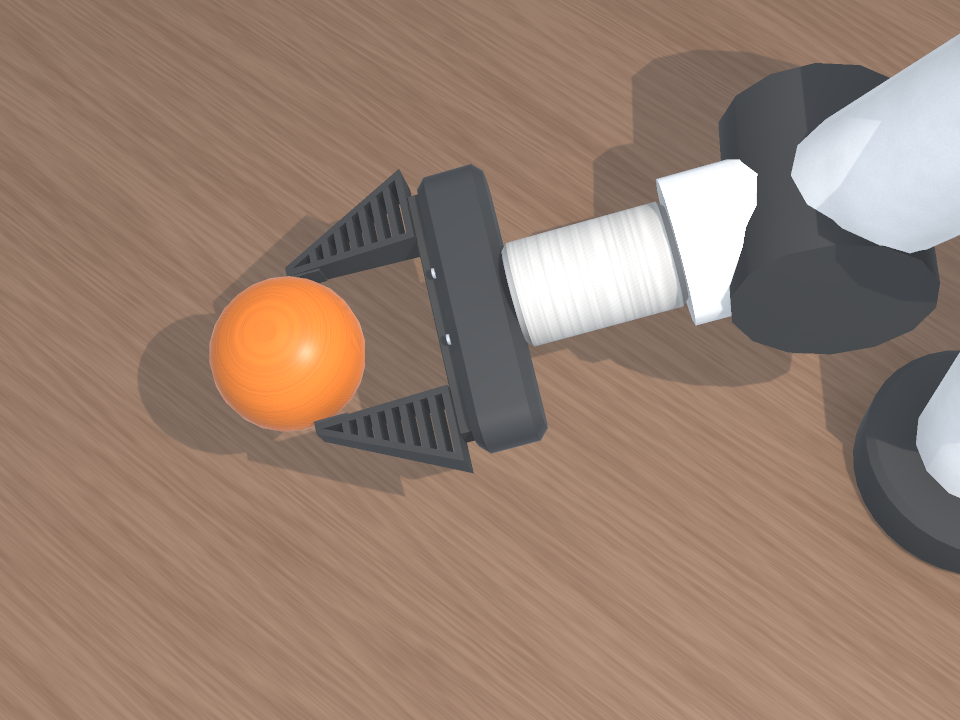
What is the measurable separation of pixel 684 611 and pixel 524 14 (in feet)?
1.358

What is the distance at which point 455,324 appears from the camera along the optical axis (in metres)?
0.669

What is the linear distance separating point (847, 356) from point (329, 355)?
32.1 centimetres

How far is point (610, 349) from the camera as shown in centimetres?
82.2

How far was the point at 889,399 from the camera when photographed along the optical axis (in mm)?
771

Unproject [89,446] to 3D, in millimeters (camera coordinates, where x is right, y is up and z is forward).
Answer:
(-210, -47, 783)

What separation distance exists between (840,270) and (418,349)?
27.3 centimetres

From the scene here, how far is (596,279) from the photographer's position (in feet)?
2.155

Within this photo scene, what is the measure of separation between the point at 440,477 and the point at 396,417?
0.363 ft

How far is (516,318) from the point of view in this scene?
2.193ft

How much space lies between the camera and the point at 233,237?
0.853 meters

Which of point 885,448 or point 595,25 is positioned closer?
point 885,448

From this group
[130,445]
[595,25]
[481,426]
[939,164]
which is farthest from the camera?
[595,25]

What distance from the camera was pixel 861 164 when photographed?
1.921 ft

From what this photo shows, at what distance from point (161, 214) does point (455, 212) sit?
24.8cm

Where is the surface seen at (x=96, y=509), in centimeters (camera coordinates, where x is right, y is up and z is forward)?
(-20.2, -7.9, 76.5)

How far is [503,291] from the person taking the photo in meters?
0.671

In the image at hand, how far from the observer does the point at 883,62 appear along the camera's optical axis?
3.067 feet

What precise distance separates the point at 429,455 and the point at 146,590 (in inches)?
7.29

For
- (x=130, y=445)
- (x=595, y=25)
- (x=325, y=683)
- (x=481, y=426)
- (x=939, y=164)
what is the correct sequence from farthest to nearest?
(x=595, y=25) → (x=130, y=445) → (x=325, y=683) → (x=481, y=426) → (x=939, y=164)

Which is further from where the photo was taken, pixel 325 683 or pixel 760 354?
pixel 760 354

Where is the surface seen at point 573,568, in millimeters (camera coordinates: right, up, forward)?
(49, -108, 756)
